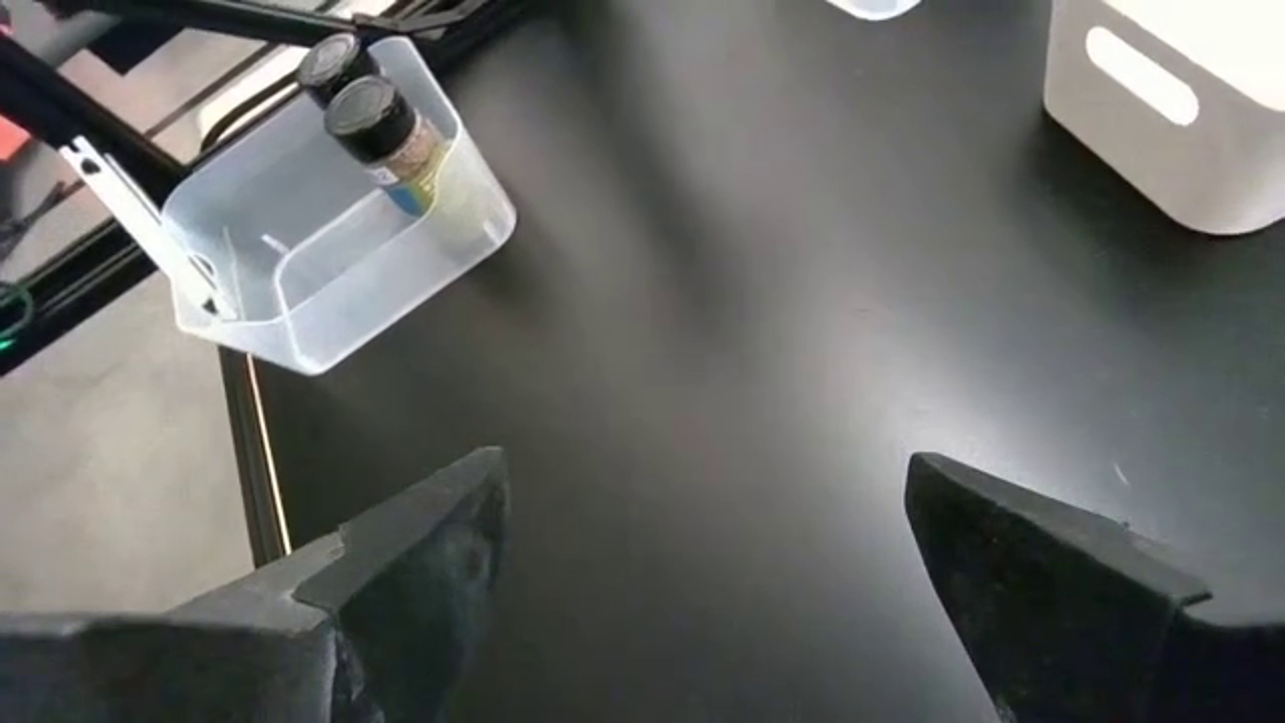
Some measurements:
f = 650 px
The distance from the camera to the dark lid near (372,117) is 34.7 cm.
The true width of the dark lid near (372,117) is 4.5 cm.
